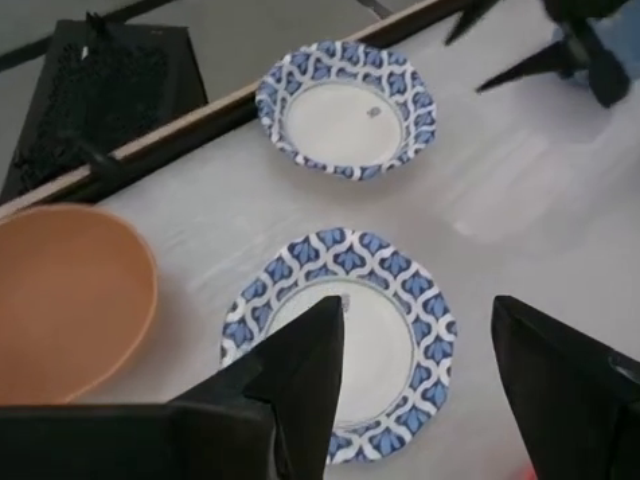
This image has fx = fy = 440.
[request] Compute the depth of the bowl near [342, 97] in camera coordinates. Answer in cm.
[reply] 52.0 centimetres.
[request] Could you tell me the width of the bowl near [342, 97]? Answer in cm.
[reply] 18.6 centimetres.
